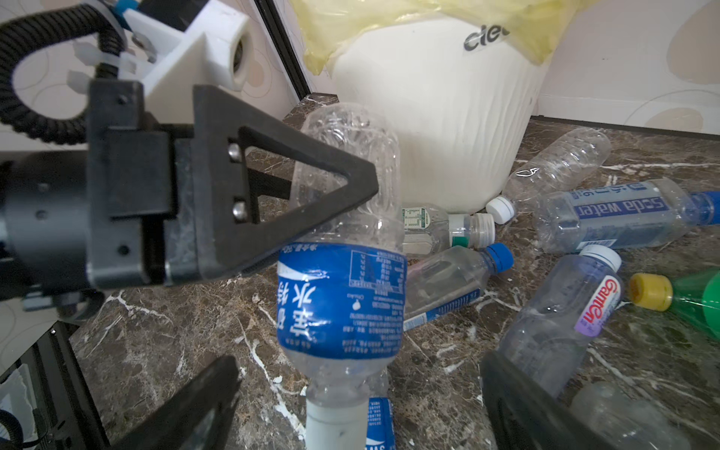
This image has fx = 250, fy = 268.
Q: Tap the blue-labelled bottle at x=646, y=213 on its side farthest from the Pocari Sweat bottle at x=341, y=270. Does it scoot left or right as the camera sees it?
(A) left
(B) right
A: A
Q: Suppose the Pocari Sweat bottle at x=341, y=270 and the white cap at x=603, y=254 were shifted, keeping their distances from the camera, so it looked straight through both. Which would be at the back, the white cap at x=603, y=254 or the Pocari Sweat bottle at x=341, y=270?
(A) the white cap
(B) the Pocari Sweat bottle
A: A
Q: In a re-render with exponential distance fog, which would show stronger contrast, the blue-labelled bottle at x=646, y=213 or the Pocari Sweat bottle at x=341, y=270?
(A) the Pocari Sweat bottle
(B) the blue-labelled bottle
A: A
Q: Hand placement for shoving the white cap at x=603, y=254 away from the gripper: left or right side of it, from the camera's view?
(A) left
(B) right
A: A
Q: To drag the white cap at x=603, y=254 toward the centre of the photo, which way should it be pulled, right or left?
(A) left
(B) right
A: A
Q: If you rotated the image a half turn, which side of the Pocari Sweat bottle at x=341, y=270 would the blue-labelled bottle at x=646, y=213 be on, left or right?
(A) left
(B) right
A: A
